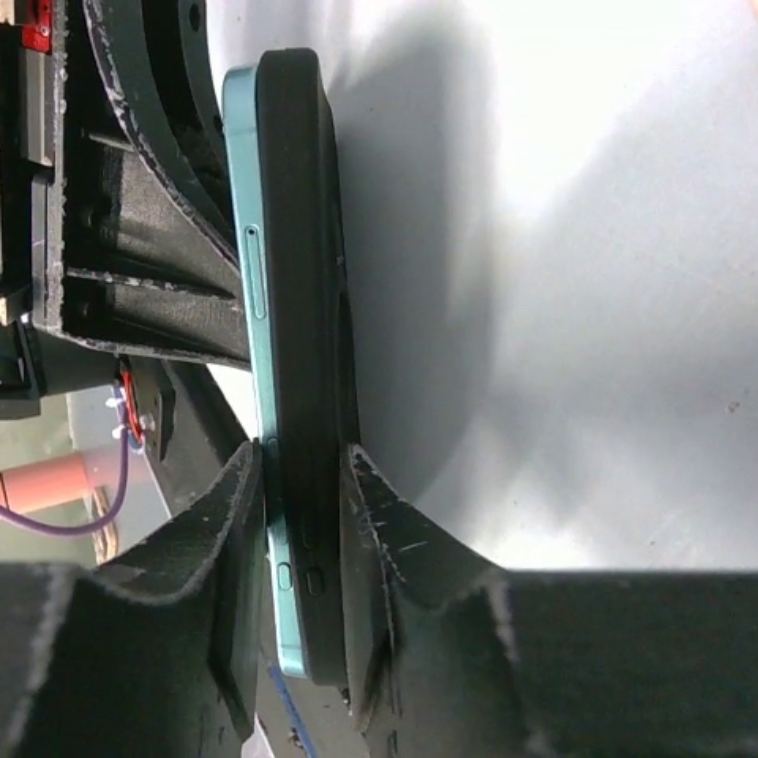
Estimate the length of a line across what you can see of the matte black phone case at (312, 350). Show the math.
True span ≈ 14.2 cm
Opposite edges: (291, 51), (336, 684)
Apparent span = √((336 − 291)² + (684 − 51)²) = 635 px
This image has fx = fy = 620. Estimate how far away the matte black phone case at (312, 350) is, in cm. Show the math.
Distance from the camera = focal length × true span / apparent span = 620 × 14.2 / 635 = 13.9 cm
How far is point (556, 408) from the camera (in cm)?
13.3
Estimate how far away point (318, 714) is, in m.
0.279
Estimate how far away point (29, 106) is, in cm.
15.8
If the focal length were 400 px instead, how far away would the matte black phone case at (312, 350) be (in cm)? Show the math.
Distance from the camera = focal length × true span / apparent span = 400 × 14.2 / 635 = 8.9 cm
